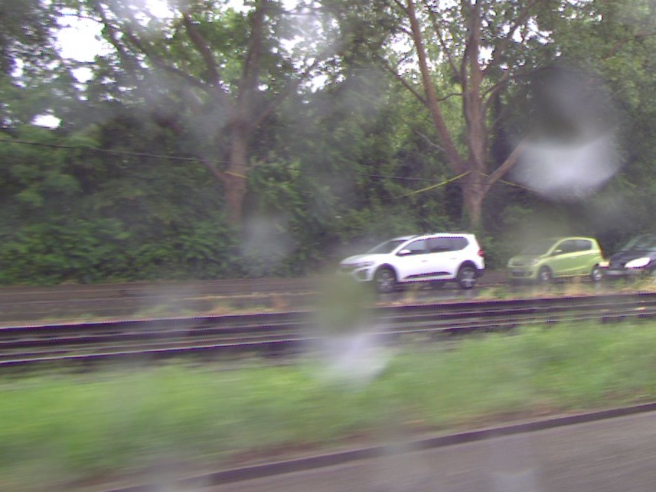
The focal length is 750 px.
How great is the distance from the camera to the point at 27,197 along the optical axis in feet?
78.5

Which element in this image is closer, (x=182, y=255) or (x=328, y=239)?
(x=182, y=255)

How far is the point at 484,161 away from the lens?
3652 cm

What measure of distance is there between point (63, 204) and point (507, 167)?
784 inches

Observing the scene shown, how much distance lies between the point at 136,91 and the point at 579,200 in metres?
19.7

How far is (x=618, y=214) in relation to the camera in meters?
35.6

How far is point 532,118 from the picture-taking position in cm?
3278

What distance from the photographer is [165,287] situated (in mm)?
24575

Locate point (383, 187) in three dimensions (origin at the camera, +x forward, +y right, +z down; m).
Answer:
(28.85, 2.19, -2.15)

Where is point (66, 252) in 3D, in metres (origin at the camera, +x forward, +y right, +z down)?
(23.25, -7.48, 0.16)

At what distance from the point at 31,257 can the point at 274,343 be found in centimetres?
1589

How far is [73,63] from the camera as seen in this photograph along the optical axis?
76.8ft

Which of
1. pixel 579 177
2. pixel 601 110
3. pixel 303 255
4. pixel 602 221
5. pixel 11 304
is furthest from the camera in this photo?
pixel 601 110

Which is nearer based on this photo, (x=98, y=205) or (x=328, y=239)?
(x=98, y=205)

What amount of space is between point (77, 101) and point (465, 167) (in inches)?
601

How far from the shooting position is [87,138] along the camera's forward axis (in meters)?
22.1

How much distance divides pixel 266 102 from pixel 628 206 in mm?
16048

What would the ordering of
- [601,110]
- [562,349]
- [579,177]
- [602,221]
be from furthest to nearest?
1. [601,110]
2. [602,221]
3. [579,177]
4. [562,349]

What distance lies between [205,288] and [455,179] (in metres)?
16.1

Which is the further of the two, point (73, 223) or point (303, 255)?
point (303, 255)

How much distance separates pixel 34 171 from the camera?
22.7 m

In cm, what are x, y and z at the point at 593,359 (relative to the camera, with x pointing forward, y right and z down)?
(631, 230, 95)

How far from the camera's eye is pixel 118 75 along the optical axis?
23.7 m
